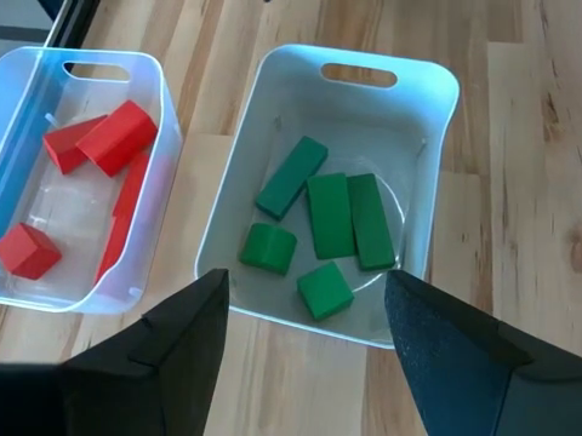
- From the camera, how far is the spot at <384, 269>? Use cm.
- 30.5 cm
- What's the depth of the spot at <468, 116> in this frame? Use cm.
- 35.2 cm
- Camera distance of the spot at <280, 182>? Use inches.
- 12.6 in
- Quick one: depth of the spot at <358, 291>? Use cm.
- 30.1 cm
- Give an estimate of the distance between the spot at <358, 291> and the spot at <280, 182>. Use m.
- 0.106 m
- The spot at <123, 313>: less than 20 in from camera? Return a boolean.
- true
